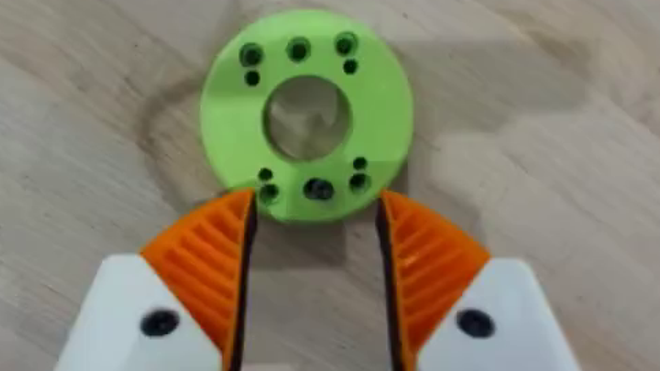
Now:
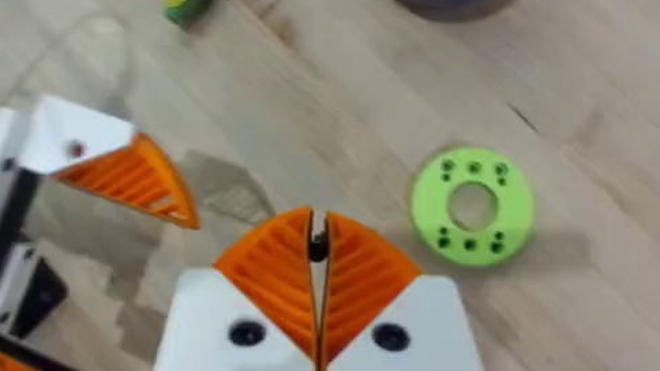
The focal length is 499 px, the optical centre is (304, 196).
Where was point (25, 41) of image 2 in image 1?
out of view
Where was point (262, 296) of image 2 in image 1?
on the gripper
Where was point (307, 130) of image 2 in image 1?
out of view
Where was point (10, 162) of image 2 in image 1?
out of view
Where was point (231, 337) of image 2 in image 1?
on the gripper
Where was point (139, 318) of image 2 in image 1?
out of view
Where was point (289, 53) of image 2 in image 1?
out of view
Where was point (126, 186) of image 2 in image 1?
out of view
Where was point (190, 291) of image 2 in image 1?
on the gripper
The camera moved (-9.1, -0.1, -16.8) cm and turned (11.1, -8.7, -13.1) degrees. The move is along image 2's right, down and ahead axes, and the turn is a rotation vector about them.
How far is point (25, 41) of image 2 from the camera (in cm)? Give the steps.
Same point in image 1: out of view, so can't triangulate
Depth by eye ≈ 45.8 cm
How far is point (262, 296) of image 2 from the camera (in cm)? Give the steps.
Same point in image 1: it moves with the camera, so can't triangulate
Depth by eye ≈ 14.9 cm
